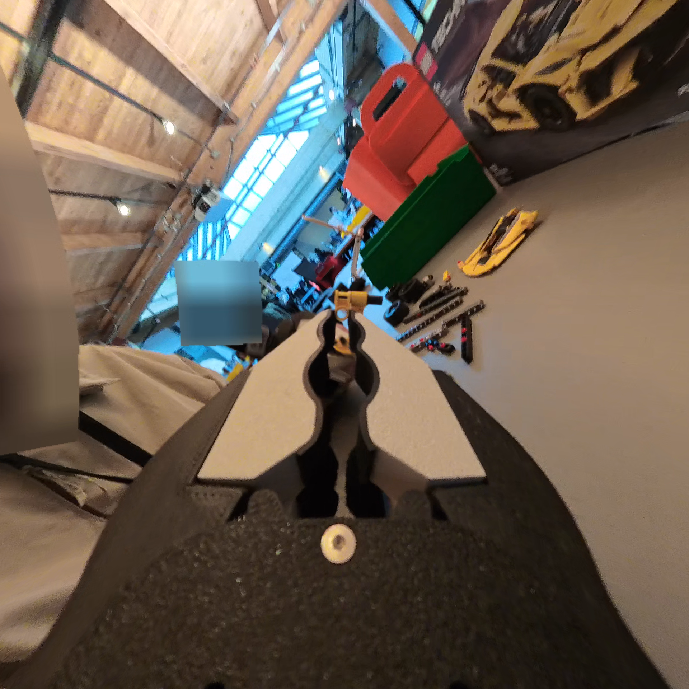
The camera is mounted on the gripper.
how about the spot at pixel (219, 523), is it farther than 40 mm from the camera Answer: yes
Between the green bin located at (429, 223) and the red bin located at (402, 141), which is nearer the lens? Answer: the green bin
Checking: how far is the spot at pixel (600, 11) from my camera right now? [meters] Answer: 0.256 m
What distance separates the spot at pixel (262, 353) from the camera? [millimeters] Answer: 363 mm
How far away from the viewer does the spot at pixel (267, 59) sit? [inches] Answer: 163.0 in
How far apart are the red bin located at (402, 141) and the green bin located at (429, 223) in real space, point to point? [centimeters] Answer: 28.1 cm
